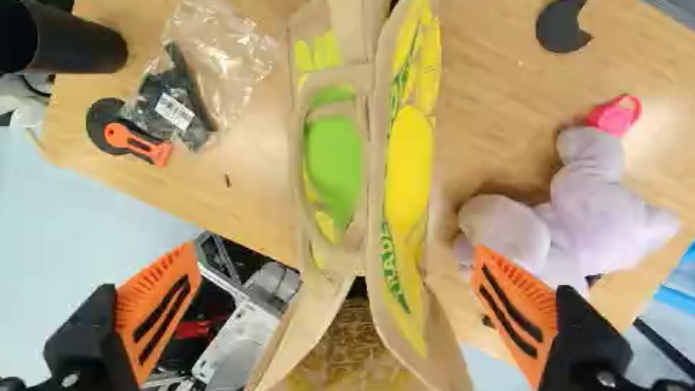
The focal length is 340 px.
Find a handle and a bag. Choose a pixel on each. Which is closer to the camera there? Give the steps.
Handle: pixel (146, 149), depth ≈ 54.7 cm
Bag: pixel (360, 368), depth ≈ 36.4 cm
Depths: 36.4 < 54.7
Closer to the camera: bag
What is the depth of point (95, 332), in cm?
11.1
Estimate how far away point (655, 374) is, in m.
1.404
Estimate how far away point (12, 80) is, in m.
0.716
